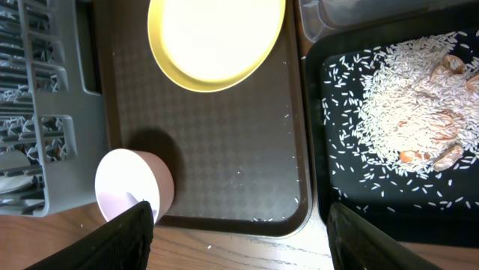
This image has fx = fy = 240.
Query: Is there more horizontal room between the white cup and the right edge of the photo than between it and the left edge?
A) yes B) no
Result: A) yes
Query: In the camera image, with column numbers increasing leftward, does the white cup have a smaller or larger column number than the gripper?
A) larger B) smaller
Result: A) larger
